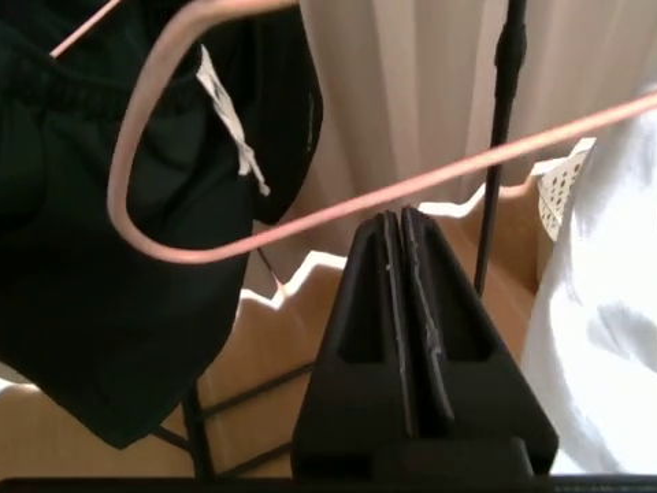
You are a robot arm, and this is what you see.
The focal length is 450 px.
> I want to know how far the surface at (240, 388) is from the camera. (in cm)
Approximately 117.9 cm
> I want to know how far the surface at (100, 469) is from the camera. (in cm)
Approximately 114.5 cm
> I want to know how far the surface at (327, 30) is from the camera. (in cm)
Approximately 78.4 cm
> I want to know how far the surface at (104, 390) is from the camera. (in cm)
Approximately 44.9 cm
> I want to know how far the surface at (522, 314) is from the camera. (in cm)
Approximately 111.6 cm
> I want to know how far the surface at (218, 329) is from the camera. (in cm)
Approximately 56.0 cm
